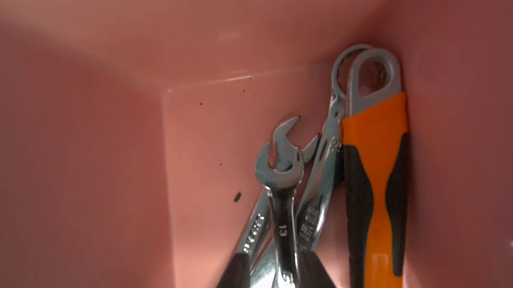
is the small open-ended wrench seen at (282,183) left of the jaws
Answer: no
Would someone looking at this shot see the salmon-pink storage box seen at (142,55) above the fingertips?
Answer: yes
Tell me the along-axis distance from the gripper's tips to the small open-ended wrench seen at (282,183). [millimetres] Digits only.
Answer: 43
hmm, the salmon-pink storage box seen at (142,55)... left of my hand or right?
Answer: left
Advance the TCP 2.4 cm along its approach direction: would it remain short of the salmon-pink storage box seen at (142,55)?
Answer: yes
